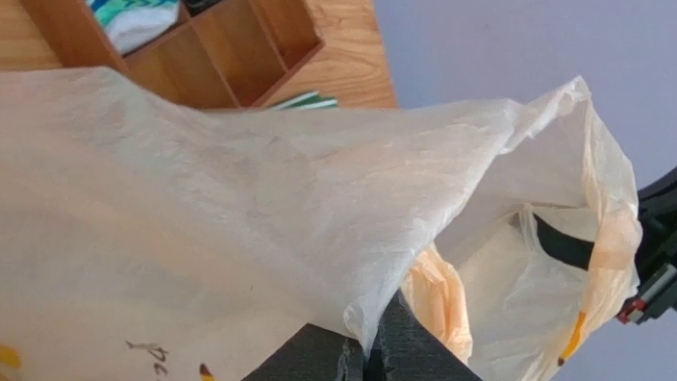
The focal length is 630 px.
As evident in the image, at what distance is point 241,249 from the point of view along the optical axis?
133mm

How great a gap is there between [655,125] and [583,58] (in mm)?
125

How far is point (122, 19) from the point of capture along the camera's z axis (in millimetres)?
438

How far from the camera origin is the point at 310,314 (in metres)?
0.11

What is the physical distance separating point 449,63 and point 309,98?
28.2cm

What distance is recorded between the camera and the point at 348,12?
0.80m

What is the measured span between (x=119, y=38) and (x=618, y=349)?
0.76 m

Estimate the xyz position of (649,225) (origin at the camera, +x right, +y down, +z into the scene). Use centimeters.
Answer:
(19.4, 2.2, 37.7)

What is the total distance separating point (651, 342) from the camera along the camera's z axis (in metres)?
0.83

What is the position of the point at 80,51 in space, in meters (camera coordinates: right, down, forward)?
(-0.176, -0.095, 0.435)

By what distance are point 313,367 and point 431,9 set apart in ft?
2.78

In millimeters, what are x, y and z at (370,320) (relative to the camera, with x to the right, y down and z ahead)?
(5, 21, 100)

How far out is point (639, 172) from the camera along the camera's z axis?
0.79 meters

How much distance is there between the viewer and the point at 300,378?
80 mm

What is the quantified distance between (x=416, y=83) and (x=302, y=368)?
84.5 cm

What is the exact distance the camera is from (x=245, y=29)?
1.905 ft

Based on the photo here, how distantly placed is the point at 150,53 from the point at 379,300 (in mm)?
457

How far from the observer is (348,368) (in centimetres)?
8.5
